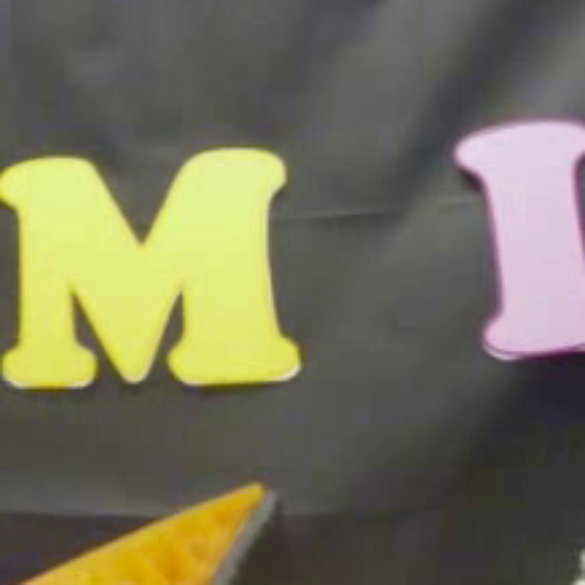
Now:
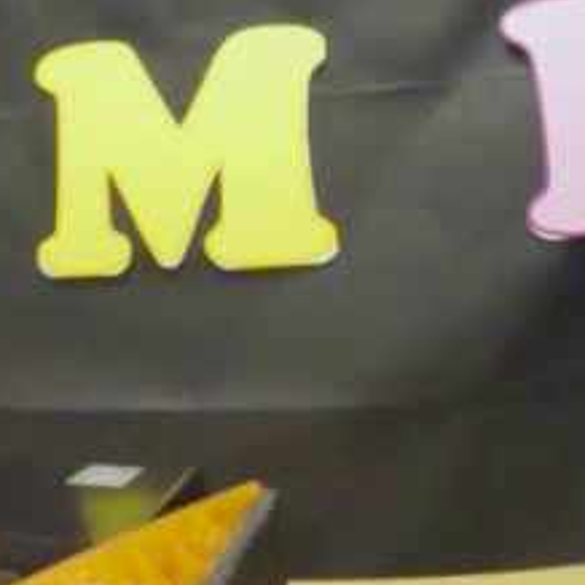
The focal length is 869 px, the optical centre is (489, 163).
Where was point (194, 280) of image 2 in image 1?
[158, 394]
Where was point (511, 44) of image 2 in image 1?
[465, 172]
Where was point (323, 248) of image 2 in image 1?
[284, 366]
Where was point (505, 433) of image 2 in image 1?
[466, 537]
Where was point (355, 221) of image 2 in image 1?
[315, 340]
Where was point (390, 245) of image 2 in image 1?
[350, 363]
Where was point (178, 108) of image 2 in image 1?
[140, 228]
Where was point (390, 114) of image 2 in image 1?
[349, 238]
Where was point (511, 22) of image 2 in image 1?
[465, 151]
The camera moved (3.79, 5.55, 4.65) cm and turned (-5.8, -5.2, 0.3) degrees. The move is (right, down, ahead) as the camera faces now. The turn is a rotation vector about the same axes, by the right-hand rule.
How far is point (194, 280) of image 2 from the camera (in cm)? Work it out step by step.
In image 1: (158, 394)
Lens distortion: too large to triangulate
Estimated depth ≈ 91.4 cm
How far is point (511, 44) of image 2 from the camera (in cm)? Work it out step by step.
In image 1: (465, 172)
Lens distortion: too large to triangulate
Estimated depth ≈ 96.0 cm
